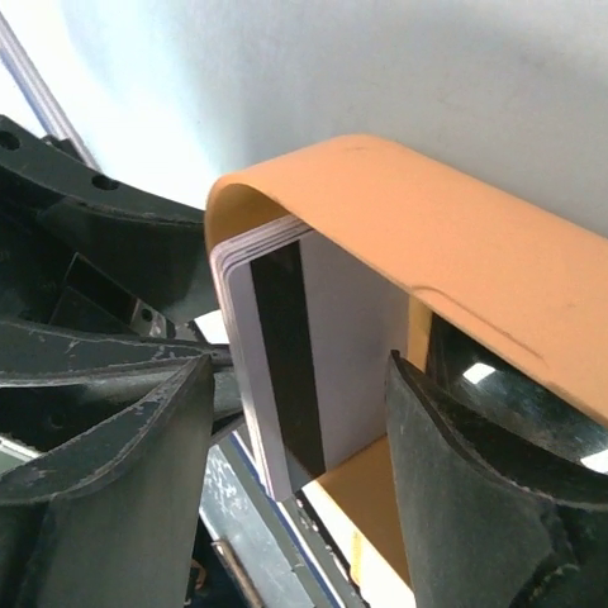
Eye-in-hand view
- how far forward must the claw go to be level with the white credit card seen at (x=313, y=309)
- 0.7 cm
